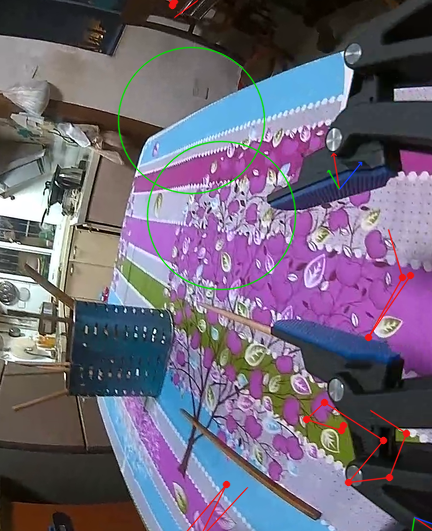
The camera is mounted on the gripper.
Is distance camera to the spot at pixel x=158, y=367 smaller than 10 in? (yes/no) no
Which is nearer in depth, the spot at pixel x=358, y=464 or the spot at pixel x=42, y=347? the spot at pixel x=358, y=464
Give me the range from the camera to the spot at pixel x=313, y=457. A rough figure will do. 7 in
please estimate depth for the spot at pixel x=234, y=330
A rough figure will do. 12 in
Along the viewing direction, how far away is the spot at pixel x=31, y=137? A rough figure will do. 68 in
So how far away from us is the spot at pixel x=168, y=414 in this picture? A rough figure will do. 15 in
